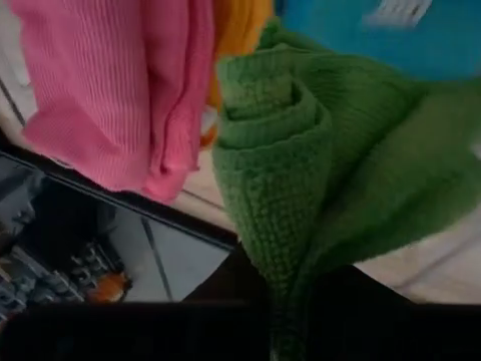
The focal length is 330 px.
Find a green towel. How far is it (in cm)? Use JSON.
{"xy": [351, 171], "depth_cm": 8.1}
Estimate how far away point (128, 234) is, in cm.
275.9
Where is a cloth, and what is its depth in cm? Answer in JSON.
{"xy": [119, 56], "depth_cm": 14.1}
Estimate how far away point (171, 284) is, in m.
3.109
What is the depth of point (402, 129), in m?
0.085
